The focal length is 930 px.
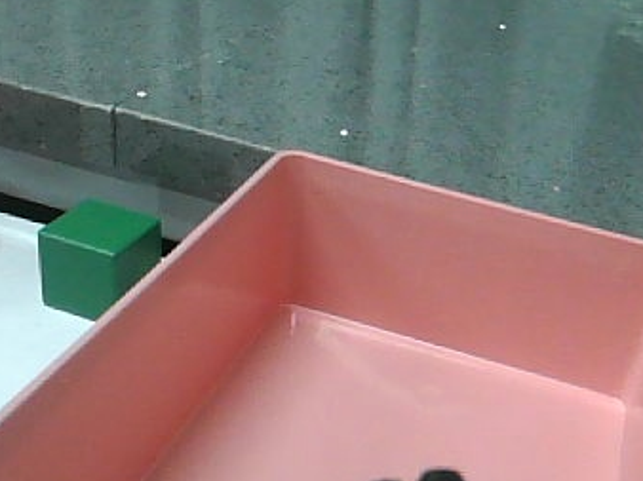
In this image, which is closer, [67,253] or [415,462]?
[415,462]

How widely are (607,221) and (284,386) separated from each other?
0.678 ft

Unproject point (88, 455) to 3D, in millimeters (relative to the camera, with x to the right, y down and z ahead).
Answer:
(-93, 87, 385)

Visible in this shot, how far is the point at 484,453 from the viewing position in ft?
1.566

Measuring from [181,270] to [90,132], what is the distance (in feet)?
0.611

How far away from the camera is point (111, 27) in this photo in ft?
2.276

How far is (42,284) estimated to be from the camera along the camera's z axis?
54.8 cm

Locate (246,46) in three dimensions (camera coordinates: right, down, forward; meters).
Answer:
(-0.054, -0.141, 0.703)

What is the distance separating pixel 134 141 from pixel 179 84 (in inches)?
2.52

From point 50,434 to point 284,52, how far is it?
16.33 inches

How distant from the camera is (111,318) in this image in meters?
0.382

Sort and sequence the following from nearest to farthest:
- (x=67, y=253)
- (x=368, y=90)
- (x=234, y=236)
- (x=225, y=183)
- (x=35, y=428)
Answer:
(x=35, y=428)
(x=234, y=236)
(x=67, y=253)
(x=225, y=183)
(x=368, y=90)

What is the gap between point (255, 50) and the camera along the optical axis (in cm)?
69.7

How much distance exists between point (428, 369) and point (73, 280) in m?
0.206

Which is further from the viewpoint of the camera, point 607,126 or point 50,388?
point 607,126

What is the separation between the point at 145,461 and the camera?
43.7 cm

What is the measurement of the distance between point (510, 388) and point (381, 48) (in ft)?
1.064

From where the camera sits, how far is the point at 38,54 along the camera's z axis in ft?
2.072

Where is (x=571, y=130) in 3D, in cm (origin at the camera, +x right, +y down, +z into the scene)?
(17.5, -7.7, 64.8)

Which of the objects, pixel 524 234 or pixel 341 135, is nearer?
pixel 524 234

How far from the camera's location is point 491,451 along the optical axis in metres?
0.480

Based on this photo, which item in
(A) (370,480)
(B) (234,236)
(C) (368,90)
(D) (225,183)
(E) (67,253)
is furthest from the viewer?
(C) (368,90)

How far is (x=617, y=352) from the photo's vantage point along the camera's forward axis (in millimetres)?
518
